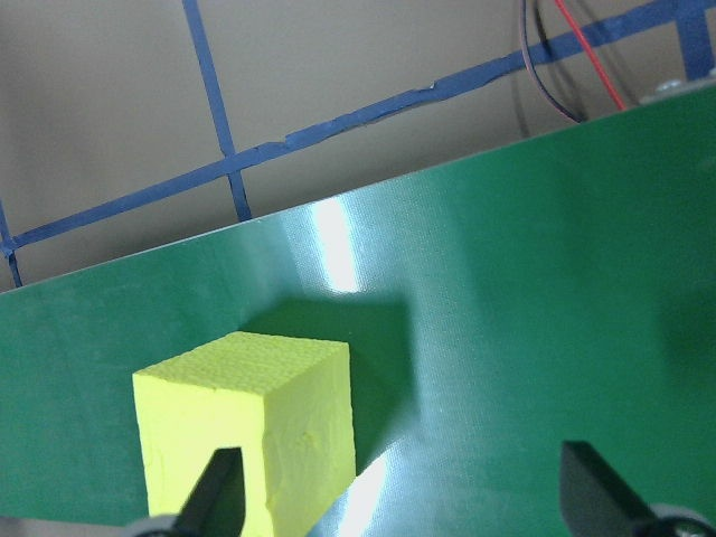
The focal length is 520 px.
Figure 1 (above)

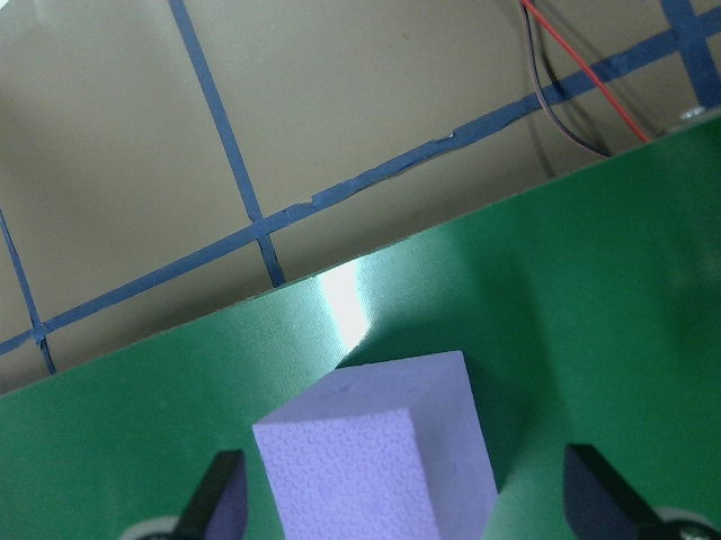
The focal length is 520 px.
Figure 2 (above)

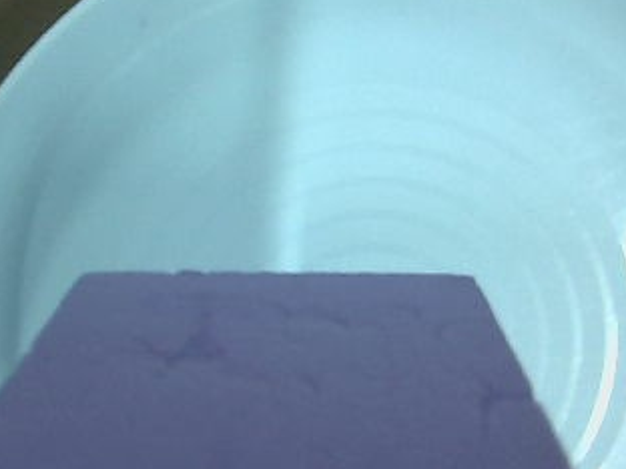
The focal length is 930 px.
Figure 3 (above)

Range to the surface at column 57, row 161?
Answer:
19.3 cm
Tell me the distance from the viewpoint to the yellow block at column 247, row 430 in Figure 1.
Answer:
18.0 cm
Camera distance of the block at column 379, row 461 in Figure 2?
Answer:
16.2 cm
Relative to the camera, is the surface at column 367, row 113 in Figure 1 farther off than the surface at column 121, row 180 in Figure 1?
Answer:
No
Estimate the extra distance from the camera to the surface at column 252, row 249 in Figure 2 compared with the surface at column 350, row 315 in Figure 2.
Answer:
10.5 cm
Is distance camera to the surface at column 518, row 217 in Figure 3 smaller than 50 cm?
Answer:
Yes
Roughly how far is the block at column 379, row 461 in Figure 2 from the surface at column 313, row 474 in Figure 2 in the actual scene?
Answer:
2.6 cm
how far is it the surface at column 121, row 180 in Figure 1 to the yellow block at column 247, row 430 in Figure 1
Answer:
25.4 cm
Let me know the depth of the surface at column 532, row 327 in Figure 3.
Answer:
21.4 cm
